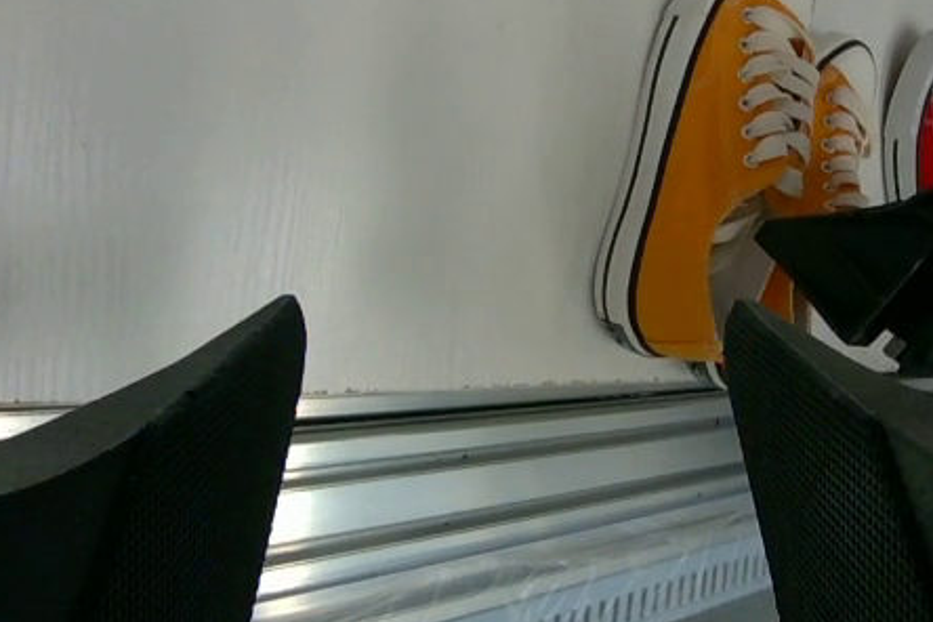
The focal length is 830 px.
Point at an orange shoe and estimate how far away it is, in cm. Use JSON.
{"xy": [728, 87], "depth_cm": 42.4}
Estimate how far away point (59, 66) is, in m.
0.26
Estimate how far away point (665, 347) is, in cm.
41.0
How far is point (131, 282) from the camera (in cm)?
28.1
